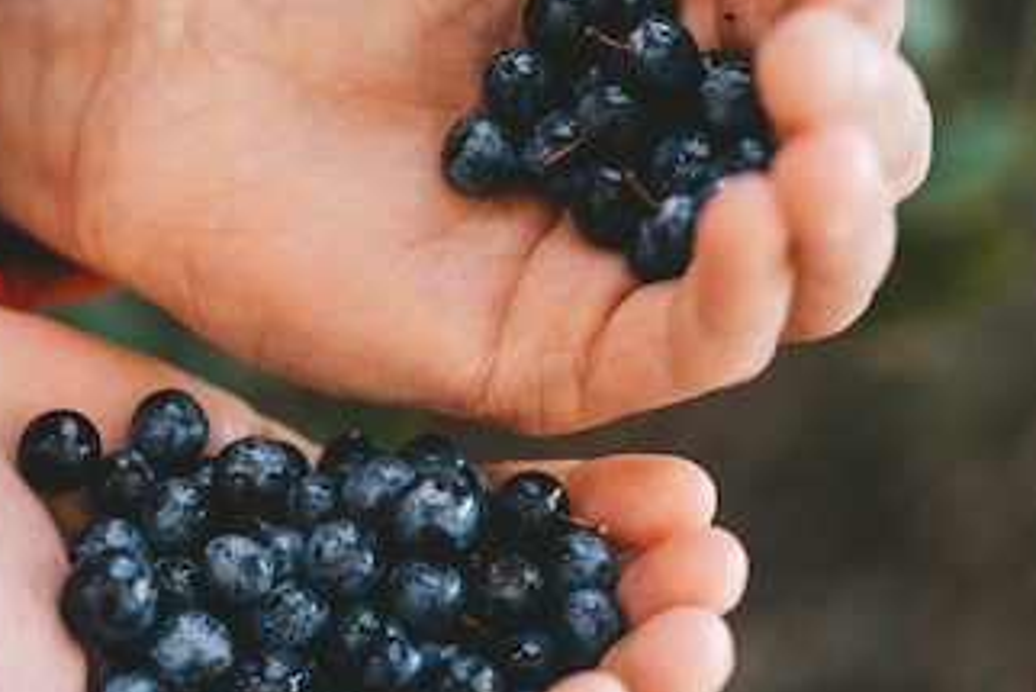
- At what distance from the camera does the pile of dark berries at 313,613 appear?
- Estimated at 44.2 centimeters.
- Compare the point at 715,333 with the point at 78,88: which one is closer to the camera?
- It looks like the point at 715,333 is nearer.
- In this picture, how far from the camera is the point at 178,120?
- 46.9 centimeters.
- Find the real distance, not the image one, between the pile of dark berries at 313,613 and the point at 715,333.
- It's about 8.6 centimeters.
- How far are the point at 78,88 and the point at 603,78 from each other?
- Somewhere around 9.5 centimeters.
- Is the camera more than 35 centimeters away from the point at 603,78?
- Yes.
